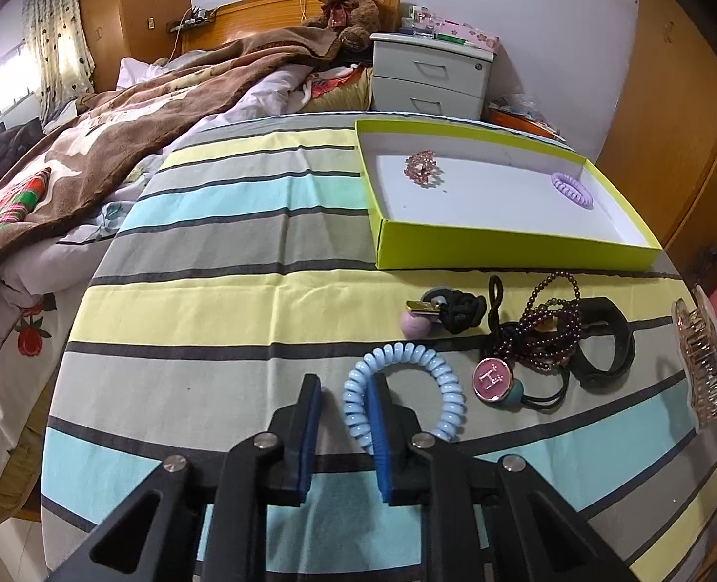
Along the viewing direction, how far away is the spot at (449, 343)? Depth: 14 cm.
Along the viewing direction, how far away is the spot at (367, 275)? Depth: 16 cm.
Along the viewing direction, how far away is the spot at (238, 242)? Depth: 18 cm.
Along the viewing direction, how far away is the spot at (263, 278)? Depth: 16 cm.
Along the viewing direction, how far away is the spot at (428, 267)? Depth: 17 cm.
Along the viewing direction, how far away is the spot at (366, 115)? Depth: 32 cm.
